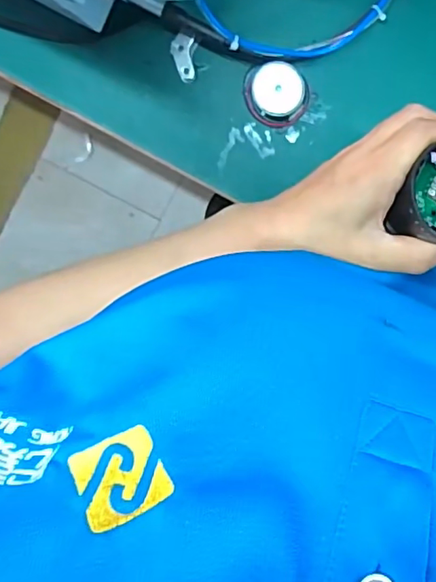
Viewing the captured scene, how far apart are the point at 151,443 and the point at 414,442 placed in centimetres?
8.5

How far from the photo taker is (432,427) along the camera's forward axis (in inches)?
6.80

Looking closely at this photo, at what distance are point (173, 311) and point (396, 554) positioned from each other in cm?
10.7

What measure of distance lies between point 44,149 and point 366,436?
4.057 feet

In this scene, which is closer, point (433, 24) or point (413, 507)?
point (413, 507)

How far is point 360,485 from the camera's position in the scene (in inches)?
6.34

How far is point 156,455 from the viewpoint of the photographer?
0.167 m

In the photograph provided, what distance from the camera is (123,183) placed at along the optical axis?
1.228 metres

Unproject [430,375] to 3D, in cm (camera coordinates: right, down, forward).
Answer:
(8.1, 3.2, 18.6)

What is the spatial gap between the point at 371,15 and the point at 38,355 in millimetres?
392

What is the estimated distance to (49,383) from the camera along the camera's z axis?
19.5 centimetres

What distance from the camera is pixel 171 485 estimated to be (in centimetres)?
16.0

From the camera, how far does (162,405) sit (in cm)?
17.7

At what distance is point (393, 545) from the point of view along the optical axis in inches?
5.83

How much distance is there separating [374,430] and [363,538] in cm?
3.4

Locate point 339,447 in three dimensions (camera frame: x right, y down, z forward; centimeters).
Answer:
(4.1, 5.1, 16.9)

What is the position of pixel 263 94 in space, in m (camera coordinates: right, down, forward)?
(0.042, -0.164, 0.433)

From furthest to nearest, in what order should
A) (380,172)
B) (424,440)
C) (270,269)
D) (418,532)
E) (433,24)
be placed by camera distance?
(433,24) → (380,172) → (270,269) → (424,440) → (418,532)

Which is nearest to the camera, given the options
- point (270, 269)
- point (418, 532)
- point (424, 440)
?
point (418, 532)

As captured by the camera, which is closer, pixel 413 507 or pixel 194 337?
pixel 413 507

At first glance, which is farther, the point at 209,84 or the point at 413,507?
the point at 209,84

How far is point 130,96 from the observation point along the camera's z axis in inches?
18.99
